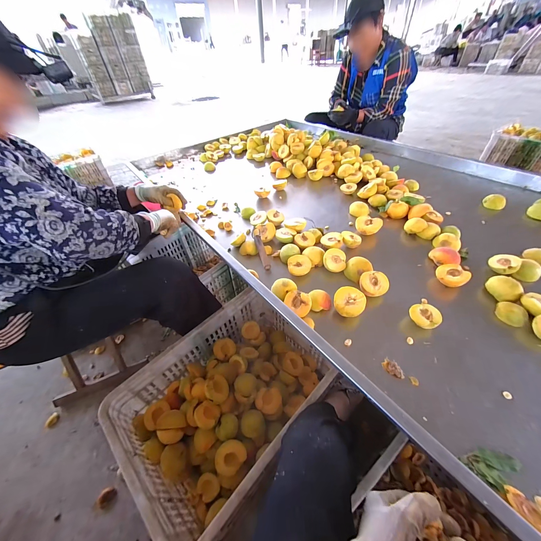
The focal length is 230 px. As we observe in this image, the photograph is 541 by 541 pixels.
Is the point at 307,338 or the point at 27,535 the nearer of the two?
the point at 307,338

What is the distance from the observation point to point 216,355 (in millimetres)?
717

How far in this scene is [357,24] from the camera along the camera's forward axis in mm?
1206

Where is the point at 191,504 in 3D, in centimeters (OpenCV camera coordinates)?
(-19.9, 59.1, 58.1)

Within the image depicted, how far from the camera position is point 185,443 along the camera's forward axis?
595 millimetres

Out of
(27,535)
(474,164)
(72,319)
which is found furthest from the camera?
(474,164)

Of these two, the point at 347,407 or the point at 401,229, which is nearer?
the point at 347,407

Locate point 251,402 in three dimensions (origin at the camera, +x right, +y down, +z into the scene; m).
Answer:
(-0.052, 0.371, 0.647)

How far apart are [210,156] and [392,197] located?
0.941 m

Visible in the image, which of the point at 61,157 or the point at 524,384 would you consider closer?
the point at 524,384

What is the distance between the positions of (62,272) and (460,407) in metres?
0.879

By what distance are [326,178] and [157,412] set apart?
42.46 inches

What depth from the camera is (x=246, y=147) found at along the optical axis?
1.343 metres

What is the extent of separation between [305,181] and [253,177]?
0.805 feet

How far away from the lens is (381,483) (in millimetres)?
600

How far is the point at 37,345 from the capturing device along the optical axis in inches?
21.35

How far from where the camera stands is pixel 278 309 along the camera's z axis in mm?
483

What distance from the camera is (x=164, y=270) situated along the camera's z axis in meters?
0.540

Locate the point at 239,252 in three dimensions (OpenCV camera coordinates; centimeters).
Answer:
(-9.3, -5.6, 70.5)

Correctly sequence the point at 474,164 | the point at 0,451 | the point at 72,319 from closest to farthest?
the point at 72,319 → the point at 0,451 → the point at 474,164

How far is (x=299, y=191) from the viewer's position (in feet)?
3.376

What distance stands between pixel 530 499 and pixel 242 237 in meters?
0.707

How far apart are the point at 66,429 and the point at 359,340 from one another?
3.139ft
